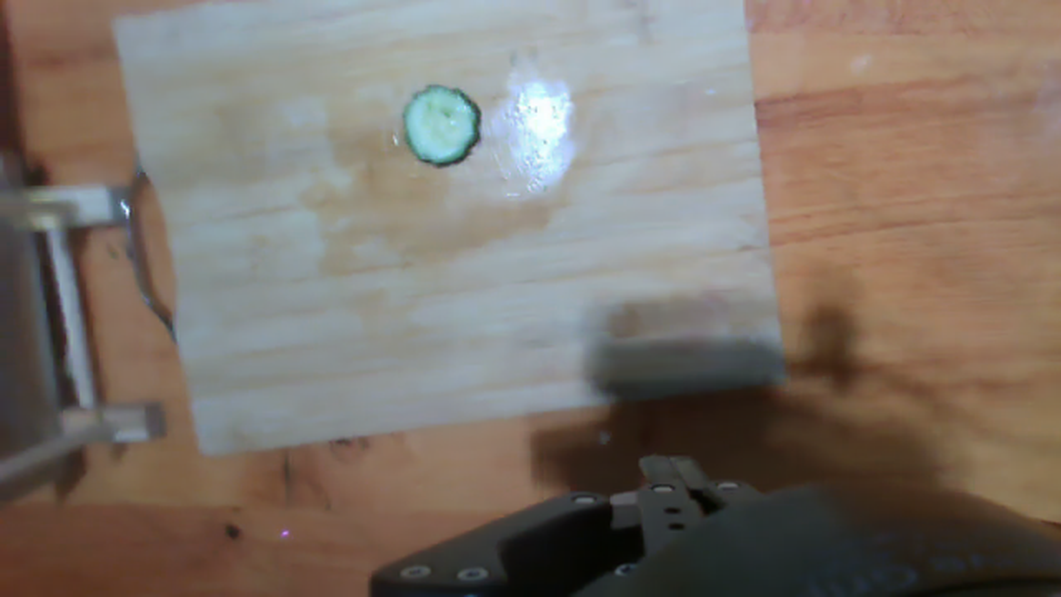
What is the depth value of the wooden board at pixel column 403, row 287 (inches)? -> Roughly 16.3 inches
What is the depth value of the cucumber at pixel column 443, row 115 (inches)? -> Roughly 15.2 inches
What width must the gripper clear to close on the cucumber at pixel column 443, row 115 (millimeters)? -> Roughly 39 millimeters
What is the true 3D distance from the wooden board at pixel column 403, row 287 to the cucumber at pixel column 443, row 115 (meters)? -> Roughly 0.096 meters
